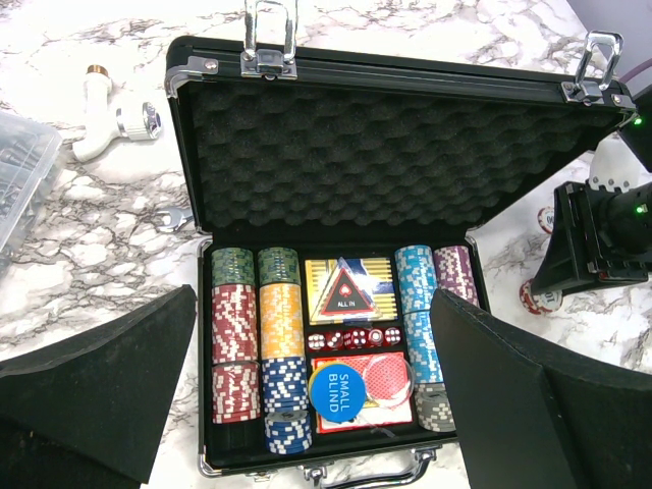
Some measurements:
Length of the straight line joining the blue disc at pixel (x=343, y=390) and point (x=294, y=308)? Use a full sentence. The estimated distance from point (x=294, y=308) to the blue disc at pixel (x=343, y=390) is 8.6 cm.
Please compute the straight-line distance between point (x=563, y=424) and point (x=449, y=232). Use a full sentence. The segment joining point (x=563, y=424) and point (x=449, y=232) has a length of 38.2 cm.
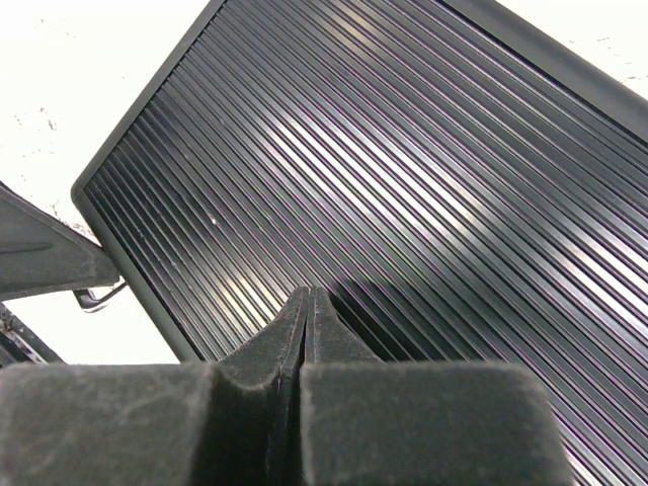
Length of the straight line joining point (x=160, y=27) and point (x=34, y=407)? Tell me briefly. The estimated distance from point (x=34, y=407) to point (x=160, y=27) is 33.2 cm.
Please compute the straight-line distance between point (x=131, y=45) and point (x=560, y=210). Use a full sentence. The segment joining point (x=131, y=45) and point (x=560, y=210) has a length of 31.7 cm.
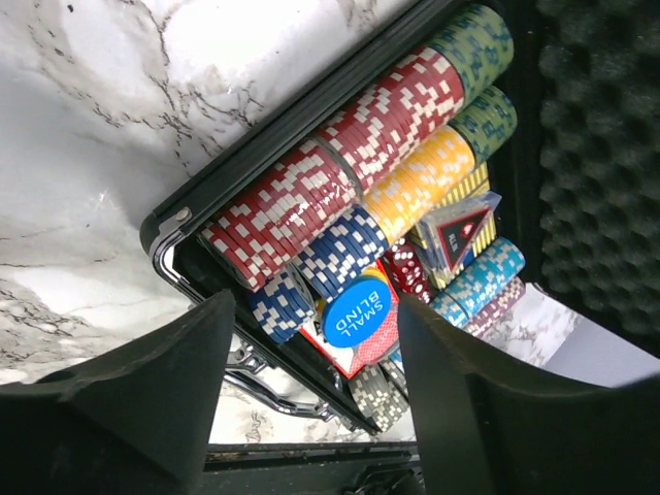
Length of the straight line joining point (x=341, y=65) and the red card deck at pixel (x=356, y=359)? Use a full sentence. The estimated distance from the red card deck at pixel (x=356, y=359) to point (x=341, y=65) is 19.7 cm.
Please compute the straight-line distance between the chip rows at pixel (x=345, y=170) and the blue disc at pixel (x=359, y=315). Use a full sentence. The segment joining the chip rows at pixel (x=345, y=170) and the blue disc at pixel (x=359, y=315) has a length of 10.2 cm.
